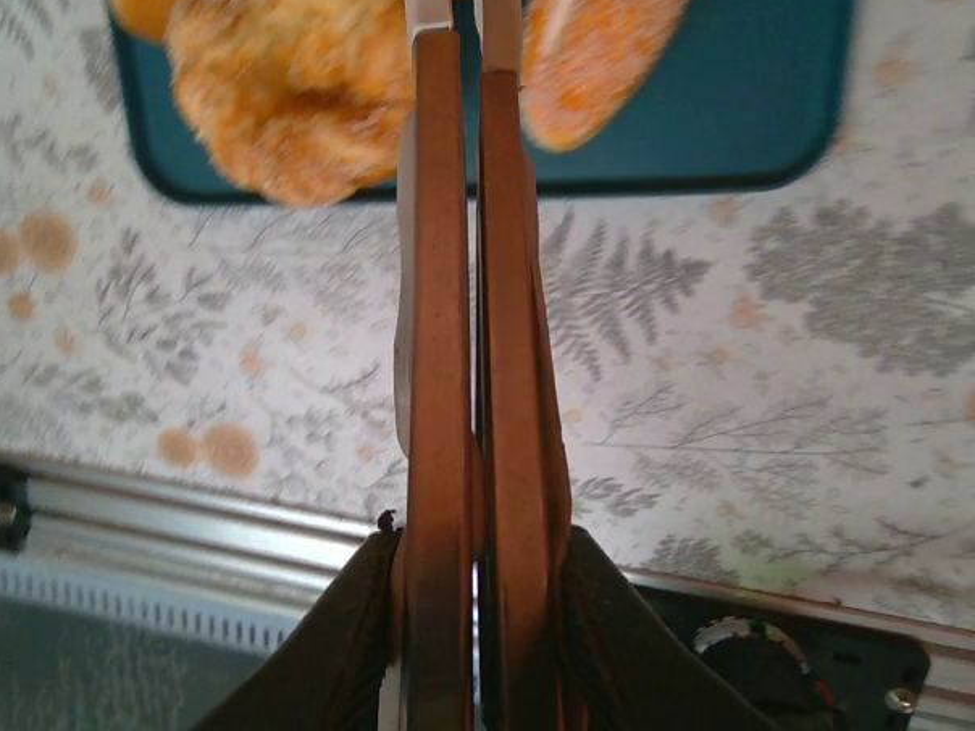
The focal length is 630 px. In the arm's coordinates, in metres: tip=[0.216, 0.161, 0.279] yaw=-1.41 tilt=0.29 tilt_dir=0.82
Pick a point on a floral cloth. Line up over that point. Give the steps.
Floral cloth: at (765, 350)
Going straight down, the gripper lands at: (474, 559)
Gap right in the picture ≈ 0.114 m
Gap up in the picture ≈ -0.032 m, ignoring height (the point only appears above the landing spot because of the viewpoint)
Picture right, in the arm's axes = (cos(yaw), sin(yaw)) = (cos(-1.41), sin(-1.41)) = (0.160, -0.987)
Picture up, in the arm's axes = (-sin(yaw), cos(yaw)) = (0.987, 0.160)
Move = gap right · picture right + gap up · picture up = 0.114 · (0.160, -0.987) + (-0.032) · (0.987, 0.160) = (-0.013, -0.118) m
Target = tip + move = (0.216, 0.161) + (-0.013, -0.118) = (0.203, 0.043) m
Length of the move = √((-0.013)² + (-0.118)²) = 0.119 m
Already lined up (within 0.02 m)? 0.119 ≥ 0.02, so no
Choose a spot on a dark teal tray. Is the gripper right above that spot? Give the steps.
Dark teal tray: at (736, 110)
Going straight down, the gripper lands at: (474, 559)
Gap right in the picture ≈ 0.088 m
Gap up in the picture ≈ 0.093 m
Picture right, in the arm's axes = (cos(yaw), sin(yaw)) = (cos(-1.41), sin(-1.41)) = (0.160, -0.987)
Picture up, in the arm's axes = (-sin(yaw), cos(yaw)) = (0.987, 0.160)
Move = gap right · picture right + gap up · picture up = 0.088 · (0.160, -0.987) + 0.093 · (0.987, 0.160) = (0.106, -0.072) m
Target = tip + move = (0.216, 0.161) + (0.106, -0.072) = (0.322, 0.089) m
Length of the move = √(0.106² + (-0.072)²) = 0.128 m
Lined up (within 0.02 m)? 0.128 ≥ 0.02, so no
